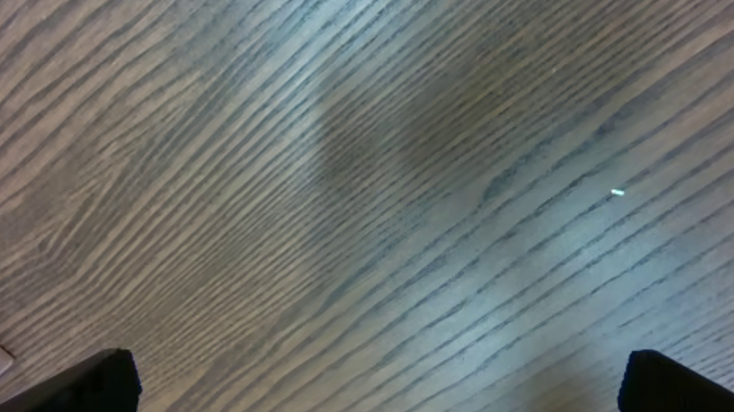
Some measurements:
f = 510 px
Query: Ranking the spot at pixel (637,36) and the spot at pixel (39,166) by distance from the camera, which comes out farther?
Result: The more distant is the spot at pixel (39,166).
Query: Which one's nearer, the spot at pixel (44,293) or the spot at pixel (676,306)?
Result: The spot at pixel (676,306), I think.
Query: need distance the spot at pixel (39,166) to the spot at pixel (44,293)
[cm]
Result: approx 6.3 centimeters
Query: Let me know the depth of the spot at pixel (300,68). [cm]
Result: Roughly 18.3 centimeters.
